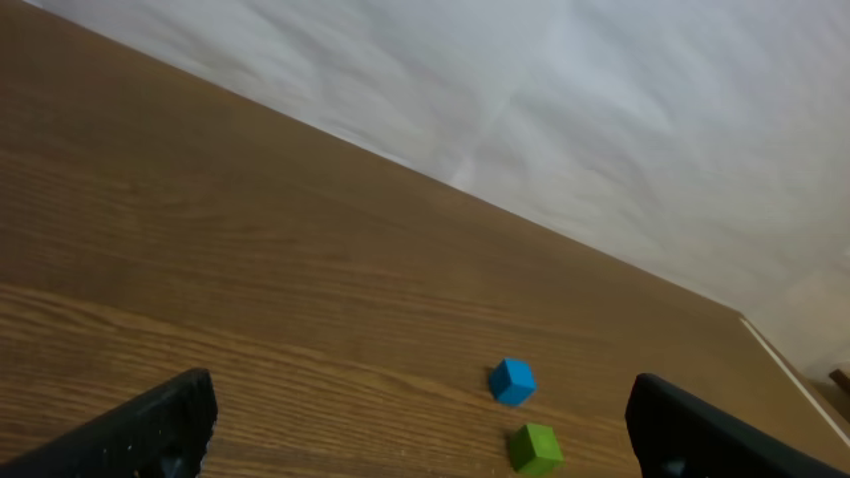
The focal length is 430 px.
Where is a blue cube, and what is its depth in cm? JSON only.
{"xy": [511, 384], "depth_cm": 35.6}
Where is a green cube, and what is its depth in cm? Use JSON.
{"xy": [533, 446], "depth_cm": 31.3}
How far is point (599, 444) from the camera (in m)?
0.384
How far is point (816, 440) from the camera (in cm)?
64.1
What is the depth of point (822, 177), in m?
0.759
